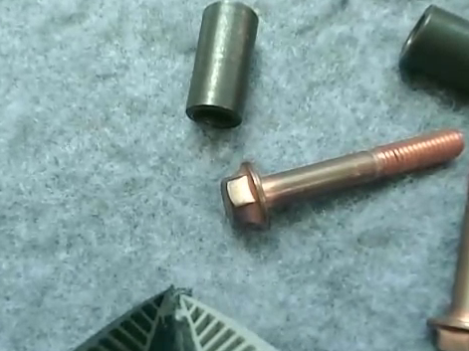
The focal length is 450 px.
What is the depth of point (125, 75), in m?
0.149
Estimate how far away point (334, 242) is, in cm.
13.9
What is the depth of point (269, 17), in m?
0.149
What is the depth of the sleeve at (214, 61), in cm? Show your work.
Physical size ≈ 1.7 cm
Opposite edges: (195, 58), (249, 68)
Apparent size = √((249 - 195)² + (68 - 58)²) = 55 px
Distance = focal length · physical size / apparent size = 450 · 1.7 / 55 = 13.9 cm
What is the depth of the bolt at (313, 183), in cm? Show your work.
Physical size ≈ 7.0 cm
Opposite edges: (224, 198), (442, 163)
Apparent size = √((442 - 224)² + (198 - 163)²) = 221 px
Distance = focal length · physical size / apparent size = 450 · 7.0 / 221 = 14.3 cm
